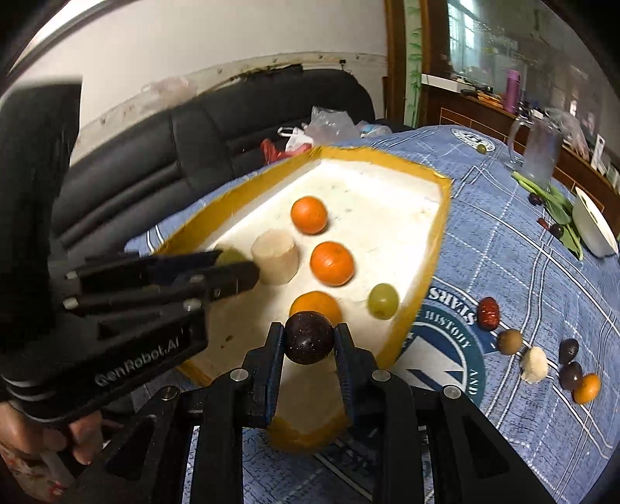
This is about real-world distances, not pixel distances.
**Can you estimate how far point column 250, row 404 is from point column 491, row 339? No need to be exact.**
7 in

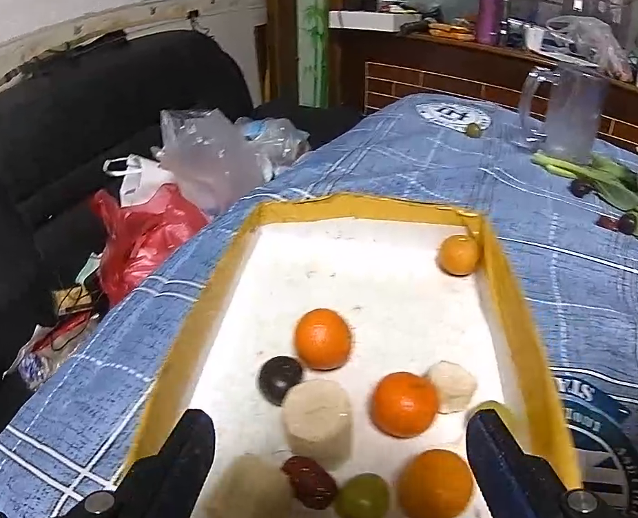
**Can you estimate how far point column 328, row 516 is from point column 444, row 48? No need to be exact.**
49 in

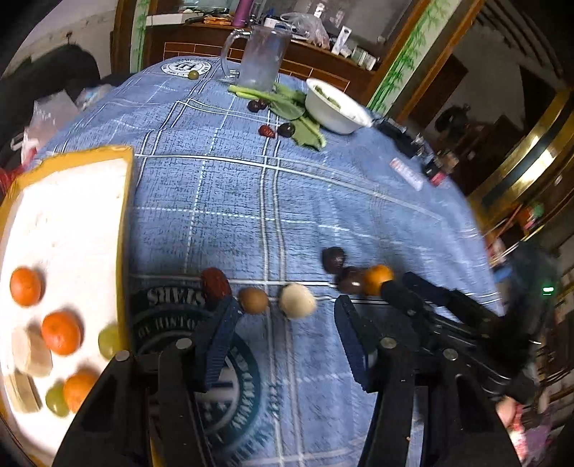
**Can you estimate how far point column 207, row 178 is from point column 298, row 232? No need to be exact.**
5 in

